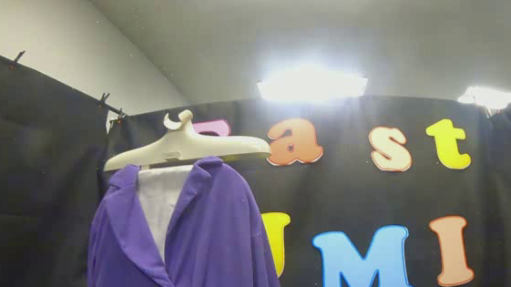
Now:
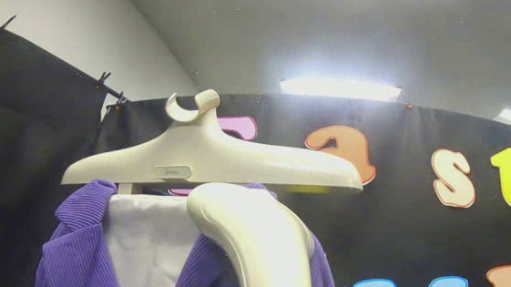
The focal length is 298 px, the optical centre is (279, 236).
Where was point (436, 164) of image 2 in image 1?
[373, 139]
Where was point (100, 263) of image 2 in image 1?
[135, 204]
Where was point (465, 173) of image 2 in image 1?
[401, 144]
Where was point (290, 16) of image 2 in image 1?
[258, 23]
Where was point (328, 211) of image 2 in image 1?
[289, 185]
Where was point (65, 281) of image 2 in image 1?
[117, 212]
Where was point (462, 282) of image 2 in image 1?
[402, 230]
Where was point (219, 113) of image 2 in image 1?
[197, 121]
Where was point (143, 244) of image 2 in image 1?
[158, 192]
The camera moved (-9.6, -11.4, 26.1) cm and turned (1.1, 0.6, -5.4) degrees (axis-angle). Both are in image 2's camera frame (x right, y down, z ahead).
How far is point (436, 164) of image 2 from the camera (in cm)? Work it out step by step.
Same point in image 1: (373, 139)
Lens distortion: too large to triangulate
Depth ≈ 84.5 cm
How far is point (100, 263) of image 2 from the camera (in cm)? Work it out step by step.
Same point in image 1: (135, 204)
Lens distortion: too large to triangulate
Depth ≈ 25.6 cm
